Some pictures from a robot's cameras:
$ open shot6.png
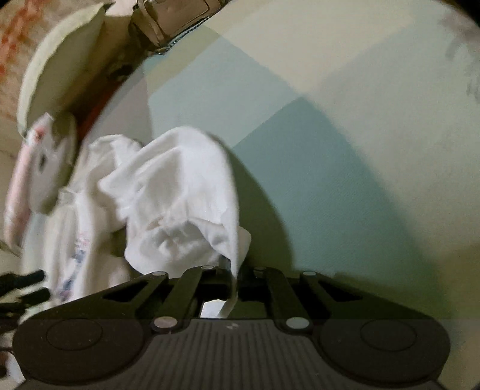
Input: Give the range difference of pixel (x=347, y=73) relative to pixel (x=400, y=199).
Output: 4.2 cm.
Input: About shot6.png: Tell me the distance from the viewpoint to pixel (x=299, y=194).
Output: 14.8 cm.
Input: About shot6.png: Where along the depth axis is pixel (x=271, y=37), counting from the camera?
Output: 22.2 cm.
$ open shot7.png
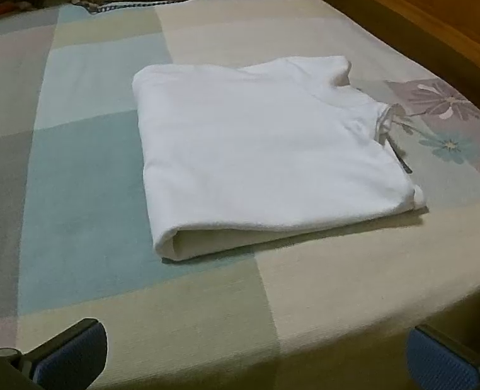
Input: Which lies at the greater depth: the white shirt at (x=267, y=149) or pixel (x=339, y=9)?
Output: Pixel (x=339, y=9).
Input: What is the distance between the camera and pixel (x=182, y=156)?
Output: 36.6 cm.
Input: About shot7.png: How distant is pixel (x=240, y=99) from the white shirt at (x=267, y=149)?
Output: 7.6 cm.
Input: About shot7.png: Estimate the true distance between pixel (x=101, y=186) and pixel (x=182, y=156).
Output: 7.5 cm.
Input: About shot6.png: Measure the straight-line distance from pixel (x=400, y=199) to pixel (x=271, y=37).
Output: 24.3 cm.
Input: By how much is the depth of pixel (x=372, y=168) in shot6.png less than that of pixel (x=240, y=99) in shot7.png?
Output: 30.0 cm.
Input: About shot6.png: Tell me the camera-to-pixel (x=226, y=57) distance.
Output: 25.5 cm.
